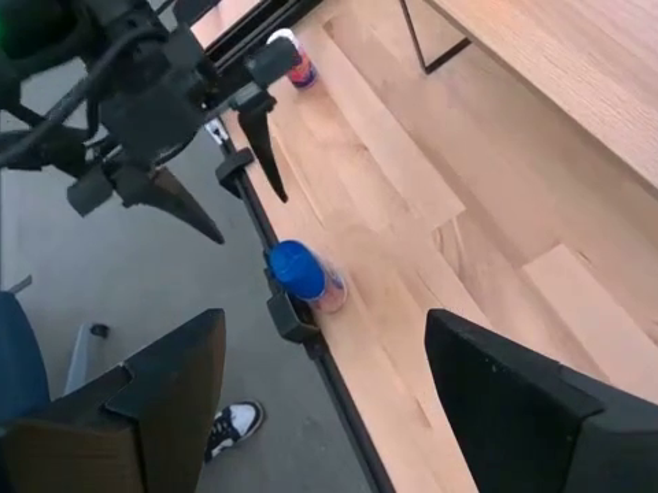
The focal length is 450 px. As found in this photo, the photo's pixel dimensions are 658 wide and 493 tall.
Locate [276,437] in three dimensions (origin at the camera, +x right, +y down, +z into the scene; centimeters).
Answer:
(-16.0, 57.3, 131.9)

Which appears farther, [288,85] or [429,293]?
[288,85]

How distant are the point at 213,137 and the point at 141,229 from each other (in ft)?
4.576

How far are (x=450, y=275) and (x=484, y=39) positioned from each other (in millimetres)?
211

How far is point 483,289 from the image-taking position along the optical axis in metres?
0.431

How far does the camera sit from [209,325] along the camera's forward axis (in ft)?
0.301

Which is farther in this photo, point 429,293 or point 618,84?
point 429,293

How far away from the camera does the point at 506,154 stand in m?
0.469

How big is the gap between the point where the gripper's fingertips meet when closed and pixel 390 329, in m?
0.355

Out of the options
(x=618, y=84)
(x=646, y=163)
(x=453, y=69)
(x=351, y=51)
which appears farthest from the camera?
(x=351, y=51)

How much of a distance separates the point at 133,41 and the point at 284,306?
0.912 feet

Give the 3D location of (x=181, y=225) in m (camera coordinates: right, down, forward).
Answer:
(-0.611, -0.087, 1.794)

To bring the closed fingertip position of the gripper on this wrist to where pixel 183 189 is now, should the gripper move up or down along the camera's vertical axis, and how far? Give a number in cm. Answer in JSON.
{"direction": "up", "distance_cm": 6.1}

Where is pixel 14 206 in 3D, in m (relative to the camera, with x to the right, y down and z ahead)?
(-1.839, -0.237, 2.429)

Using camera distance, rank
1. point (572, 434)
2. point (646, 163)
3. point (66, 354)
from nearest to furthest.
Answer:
point (572, 434) → point (646, 163) → point (66, 354)

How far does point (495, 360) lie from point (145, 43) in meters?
0.259

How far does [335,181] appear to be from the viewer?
1.783 feet

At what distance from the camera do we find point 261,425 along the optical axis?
135.3 cm

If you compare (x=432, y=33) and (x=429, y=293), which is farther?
(x=432, y=33)

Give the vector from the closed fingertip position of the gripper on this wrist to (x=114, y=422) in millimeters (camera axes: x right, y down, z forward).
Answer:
(-27, 3, -56)

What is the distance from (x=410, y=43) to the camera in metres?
0.569

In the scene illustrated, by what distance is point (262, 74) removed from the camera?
276mm

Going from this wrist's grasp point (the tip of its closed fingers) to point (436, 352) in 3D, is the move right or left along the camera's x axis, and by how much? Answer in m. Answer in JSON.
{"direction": "right", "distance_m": 0.024}

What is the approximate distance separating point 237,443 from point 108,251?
1089mm

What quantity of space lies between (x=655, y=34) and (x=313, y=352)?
37.4cm

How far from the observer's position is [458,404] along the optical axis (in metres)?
0.094

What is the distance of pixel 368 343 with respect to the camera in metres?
0.458
